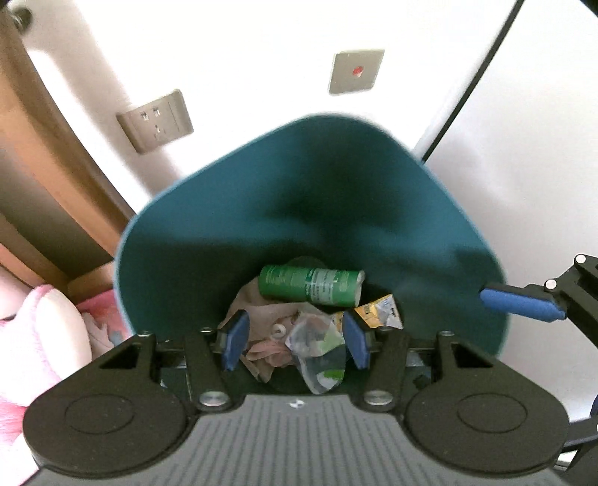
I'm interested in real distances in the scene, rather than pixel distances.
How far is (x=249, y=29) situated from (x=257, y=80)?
0.077 metres

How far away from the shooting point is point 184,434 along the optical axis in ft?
0.152

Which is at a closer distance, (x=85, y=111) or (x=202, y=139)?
(x=85, y=111)

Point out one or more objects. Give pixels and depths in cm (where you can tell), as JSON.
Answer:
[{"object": "teal bin", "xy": [336, 180]}, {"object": "black cable", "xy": [467, 94]}, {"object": "yellow carton", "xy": [381, 312]}, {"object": "crumpled clear wrapper", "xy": [318, 348]}, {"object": "green can", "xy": [310, 286]}, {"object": "socket plate", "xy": [155, 122], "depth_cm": 29.9}]

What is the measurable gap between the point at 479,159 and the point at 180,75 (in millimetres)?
488

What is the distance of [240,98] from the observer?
1.054 feet

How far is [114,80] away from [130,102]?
3.9cm

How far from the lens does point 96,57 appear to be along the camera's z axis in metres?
0.180

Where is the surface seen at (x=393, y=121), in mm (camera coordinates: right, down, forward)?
(181, -238, 458)

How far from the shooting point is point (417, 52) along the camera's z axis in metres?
0.311

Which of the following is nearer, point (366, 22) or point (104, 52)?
point (104, 52)

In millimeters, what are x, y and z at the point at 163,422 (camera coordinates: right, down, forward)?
(-29, 39, 48)

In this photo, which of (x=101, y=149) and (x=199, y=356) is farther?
(x=101, y=149)

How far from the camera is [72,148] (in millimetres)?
192

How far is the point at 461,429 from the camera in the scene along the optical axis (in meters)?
0.042

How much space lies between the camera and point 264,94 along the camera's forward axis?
329 millimetres

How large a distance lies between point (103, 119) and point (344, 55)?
12.55 inches

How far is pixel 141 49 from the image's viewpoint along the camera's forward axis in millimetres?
202
